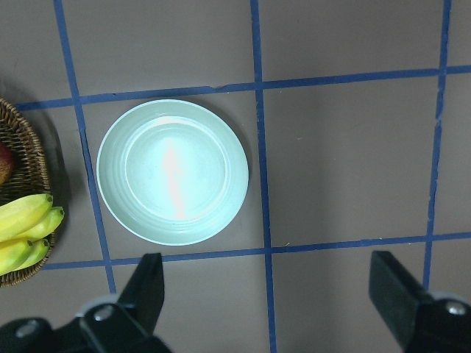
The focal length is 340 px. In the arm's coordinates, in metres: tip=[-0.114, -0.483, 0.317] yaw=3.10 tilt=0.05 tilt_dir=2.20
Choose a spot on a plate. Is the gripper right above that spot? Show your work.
Plate: pixel (172, 169)
Where the gripper would land: (248, 148)
Error right in the image ≈ -0.103 m
Error up in the image ≈ -0.026 m
Image right, in the arm's axes = (cos(yaw), sin(yaw)) = (cos(3.10), sin(3.10)) = (-0.999, 0.042)
Image up, in the arm's axes = (-sin(yaw), cos(yaw)) = (-0.042, -0.999)
Move = error right × image right + error up × image up = -0.103 × (-0.999, 0.042) + (-0.026) × (-0.042, -0.999) = (0.104, 0.022) m
New position = tip + move = (-0.114, -0.483) + (0.104, 0.022) = (-0.010, -0.461) m
Distance to move = √(0.104² + 0.022²) = 0.106 m
Lined up (within 0.02 m)? 0.106 ≥ 0.02, so no
